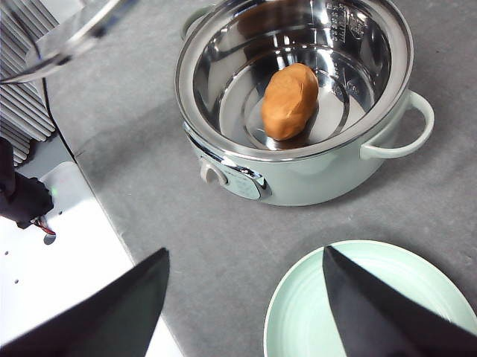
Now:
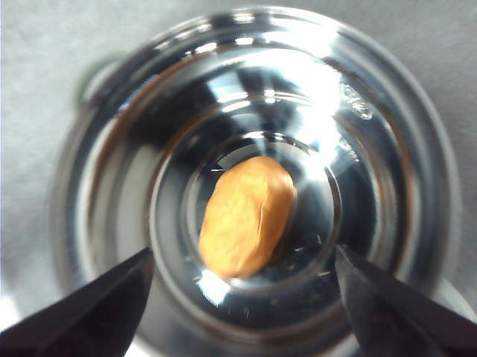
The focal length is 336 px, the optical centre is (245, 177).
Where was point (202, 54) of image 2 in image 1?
[267, 4]
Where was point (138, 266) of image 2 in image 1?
on the gripper
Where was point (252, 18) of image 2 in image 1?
out of view
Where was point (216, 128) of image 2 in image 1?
[265, 65]
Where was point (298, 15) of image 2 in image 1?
out of view
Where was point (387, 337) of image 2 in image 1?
on the gripper
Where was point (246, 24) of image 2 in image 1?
out of view
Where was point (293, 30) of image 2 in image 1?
out of view
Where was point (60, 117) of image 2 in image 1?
[143, 79]
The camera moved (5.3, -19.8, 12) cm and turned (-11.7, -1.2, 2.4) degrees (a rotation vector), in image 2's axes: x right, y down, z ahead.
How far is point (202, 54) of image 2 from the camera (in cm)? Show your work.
Match in image 1: (267, 4)
Lens distortion: small
With the camera's turn undone = (267, 4) rotated by (11.7, 1.2, -2.4) degrees = (268, -96)
Disparity in y = -96 - 54 = -150 px
Pixels from centre = -96 - 177 = -273 px
Depth = (focal length * move down - pixels from centre * move ahead) / disparity = (336 * (-19.8) - (-273) * 12) / (-150) = (-6652.8 - (-3276)) / (-150) = -3376.8 / (-150) = 22.5 cm
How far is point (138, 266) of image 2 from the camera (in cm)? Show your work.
Match in image 1: it moves with the camera, so can't triangulate
Estimated depth ≈ 10.8 cm
